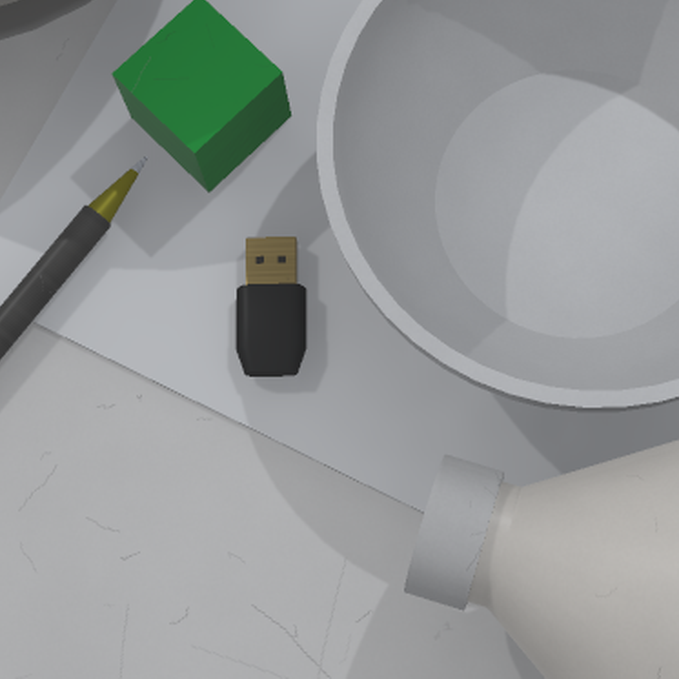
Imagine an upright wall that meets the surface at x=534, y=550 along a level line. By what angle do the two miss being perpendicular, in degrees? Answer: 34 deg
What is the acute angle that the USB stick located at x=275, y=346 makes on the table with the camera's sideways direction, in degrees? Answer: 90 deg
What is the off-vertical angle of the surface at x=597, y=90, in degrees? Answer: 90 deg
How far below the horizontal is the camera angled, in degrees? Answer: 76 deg
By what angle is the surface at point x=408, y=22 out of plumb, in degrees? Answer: 20 deg
